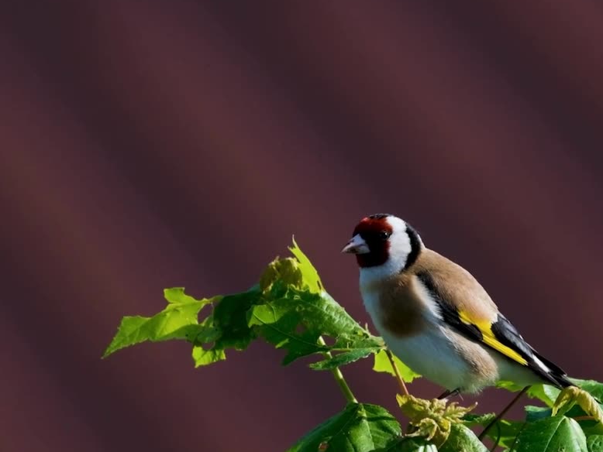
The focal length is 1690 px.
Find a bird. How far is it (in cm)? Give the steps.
Position in the image: (439, 313)
Edge pixels: (352, 237), (563, 388)
Size in the image = sqrt((563 - 352)^2 + (388 - 237)^2) = 259 px
True size: about 11.0 cm
Distance from the camera = focal length * true size / size in the image = 1690 * 11.0 / 259 = 71.8 cm
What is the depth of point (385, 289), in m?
0.731
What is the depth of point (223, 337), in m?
0.622
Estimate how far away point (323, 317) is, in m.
0.601
